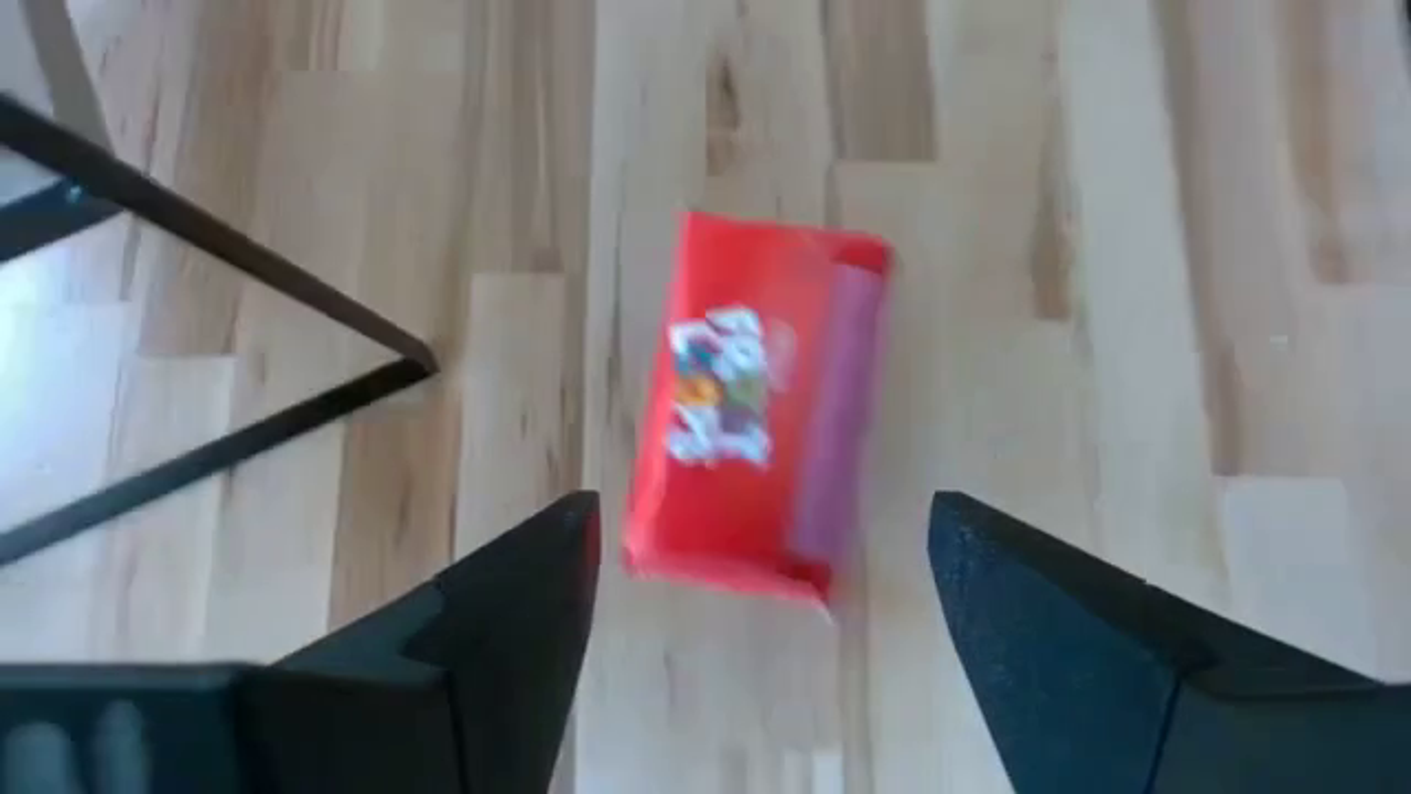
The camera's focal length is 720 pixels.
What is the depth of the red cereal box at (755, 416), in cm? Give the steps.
Actual size: about 6.8 cm
Opposite edges: (731, 587), (784, 224)
Size in pixels = sqrt((784 - 731)^2 + (587 - 224)^2) = 367 px
Distance = focal length * actual size / size in pixels = 720 * 6.8 / 367 = 13.3 cm
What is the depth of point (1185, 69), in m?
0.273
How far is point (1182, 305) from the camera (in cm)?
25.6
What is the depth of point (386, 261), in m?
0.270
